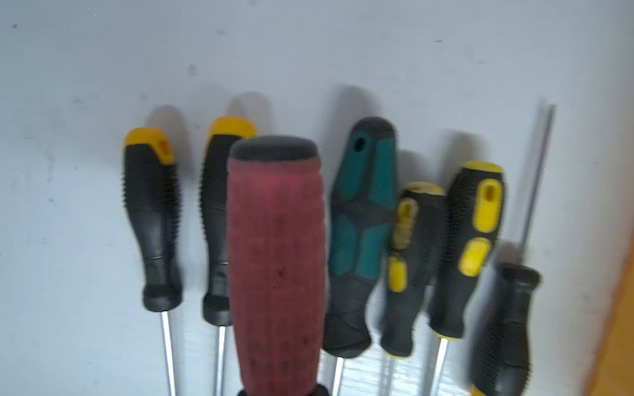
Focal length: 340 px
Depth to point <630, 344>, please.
That's 18.5 cm.
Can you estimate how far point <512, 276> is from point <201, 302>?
Estimated: 16.1 cm.
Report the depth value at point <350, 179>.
15.5 cm.
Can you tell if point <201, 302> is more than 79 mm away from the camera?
Yes.
